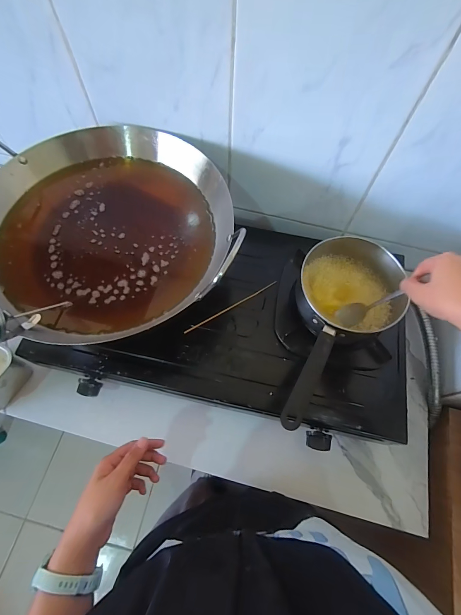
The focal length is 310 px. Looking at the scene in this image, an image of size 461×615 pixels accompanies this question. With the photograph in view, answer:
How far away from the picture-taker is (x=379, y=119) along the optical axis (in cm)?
43.3

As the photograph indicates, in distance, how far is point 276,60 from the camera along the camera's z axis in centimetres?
40.2

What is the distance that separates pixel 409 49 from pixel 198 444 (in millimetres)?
630

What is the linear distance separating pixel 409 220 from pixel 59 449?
4.480ft

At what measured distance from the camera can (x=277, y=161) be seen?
1.756 ft

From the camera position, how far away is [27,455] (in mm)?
1167

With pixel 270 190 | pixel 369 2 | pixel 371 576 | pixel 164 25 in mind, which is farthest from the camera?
pixel 270 190

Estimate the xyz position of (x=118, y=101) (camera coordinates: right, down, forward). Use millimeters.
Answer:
(-186, -343, 507)

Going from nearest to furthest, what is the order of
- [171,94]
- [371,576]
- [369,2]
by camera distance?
[371,576], [369,2], [171,94]

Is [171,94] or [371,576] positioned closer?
[371,576]

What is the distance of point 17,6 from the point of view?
0.42m

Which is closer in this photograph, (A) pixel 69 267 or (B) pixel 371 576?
(B) pixel 371 576

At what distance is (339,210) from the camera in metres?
0.59

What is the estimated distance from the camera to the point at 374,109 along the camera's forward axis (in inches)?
16.66

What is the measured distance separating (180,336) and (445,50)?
510 millimetres

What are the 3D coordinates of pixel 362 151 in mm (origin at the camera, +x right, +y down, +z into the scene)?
(207, -244, 479)

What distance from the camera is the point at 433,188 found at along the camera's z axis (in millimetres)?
499

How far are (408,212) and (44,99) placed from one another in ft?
2.23

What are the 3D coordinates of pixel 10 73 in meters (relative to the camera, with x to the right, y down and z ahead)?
(-0.369, -0.392, 0.513)

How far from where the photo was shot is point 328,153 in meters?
0.49

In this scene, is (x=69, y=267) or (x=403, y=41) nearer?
(x=403, y=41)

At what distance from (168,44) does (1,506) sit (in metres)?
1.52

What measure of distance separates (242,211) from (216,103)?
0.22m
